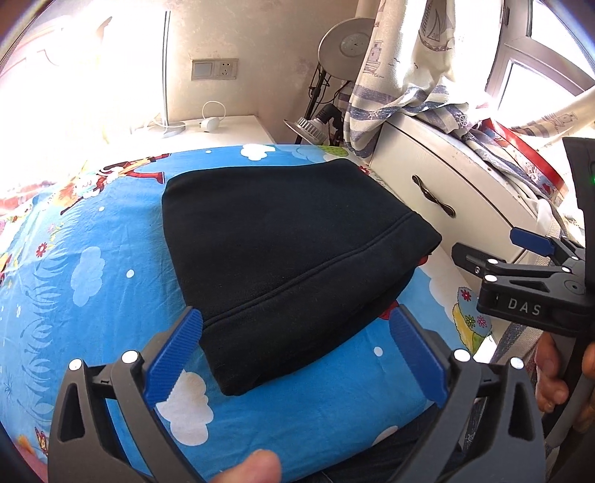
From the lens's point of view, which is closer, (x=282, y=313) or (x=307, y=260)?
(x=282, y=313)

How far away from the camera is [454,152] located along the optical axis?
0.318 m

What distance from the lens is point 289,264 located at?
0.220m

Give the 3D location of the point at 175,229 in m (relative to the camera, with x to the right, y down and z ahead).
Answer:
(-0.149, -0.019, 0.253)

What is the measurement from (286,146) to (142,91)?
0.637 metres

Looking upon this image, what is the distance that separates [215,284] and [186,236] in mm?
79

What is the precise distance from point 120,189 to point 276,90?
0.719 meters

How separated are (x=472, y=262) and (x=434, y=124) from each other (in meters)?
0.435

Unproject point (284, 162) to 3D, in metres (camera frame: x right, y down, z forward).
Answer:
(-0.028, -0.185, 0.490)

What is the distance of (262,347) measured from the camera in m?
0.165

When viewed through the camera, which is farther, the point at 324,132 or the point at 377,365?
the point at 324,132

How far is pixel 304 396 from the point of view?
0.190m

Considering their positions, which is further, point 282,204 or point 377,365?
point 282,204

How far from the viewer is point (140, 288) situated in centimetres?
23.0

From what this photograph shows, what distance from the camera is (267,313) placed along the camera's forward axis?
0.185 meters

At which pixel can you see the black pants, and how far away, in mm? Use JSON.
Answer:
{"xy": [282, 253], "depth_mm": 229}

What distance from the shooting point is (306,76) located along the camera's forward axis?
75.7cm

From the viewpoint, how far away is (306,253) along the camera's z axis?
0.755ft

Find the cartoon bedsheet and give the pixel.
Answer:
(74, 282)
